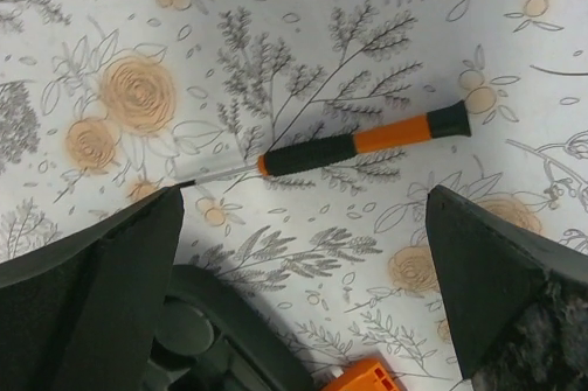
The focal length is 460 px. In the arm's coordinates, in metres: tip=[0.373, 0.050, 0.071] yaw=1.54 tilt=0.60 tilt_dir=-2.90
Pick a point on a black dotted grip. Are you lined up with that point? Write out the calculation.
Black dotted grip: at (312, 154)
Going straight down, the gripper lands at: (325, 146)
Gap right in the picture ≈ -0.006 m
Gap up in the picture ≈ -0.004 m
Picture right, in the arm's axes = (cos(yaw), sin(yaw)) = (cos(1.54), sin(1.54)) = (0.031, 1.000)
Picture up, in the arm's axes = (-sin(yaw), cos(yaw)) = (-1.000, 0.031)
Move = gap right × picture right + gap up × picture up = -0.006 × (0.031, 1.000) + (-0.004) × (-1.000, 0.031) = (0.004, -0.006) m
New position = tip + move = (0.373, 0.050) + (0.004, -0.006) = (0.377, 0.044) m
Length of the move = √(0.004² + (-0.006)²) = 0.007 m
Lined up (within 0.02 m)? 0.007 < 0.02, so yes
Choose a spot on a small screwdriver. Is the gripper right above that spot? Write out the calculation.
Small screwdriver: at (449, 121)
Going straight down, the gripper lands at: (325, 146)
Gap right in the picture ≈ 0.051 m
Gap up in the picture ≈ 0.015 m
Picture right, in the arm's axes = (cos(yaw), sin(yaw)) = (cos(1.54), sin(1.54)) = (0.031, 1.000)
Picture up, in the arm's axes = (-sin(yaw), cos(yaw)) = (-1.000, 0.031)
Move = gap right × picture right + gap up × picture up = 0.051 × (0.031, 1.000) + 0.015 × (-1.000, 0.031) = (-0.013, 0.051) m
New position = tip + move = (0.373, 0.050) + (-0.013, 0.051) = (0.360, 0.101) m
Length of the move = √((-0.013)² + 0.051²) = 0.053 m
Lined up (within 0.02 m)? 0.053 ≥ 0.02, so no
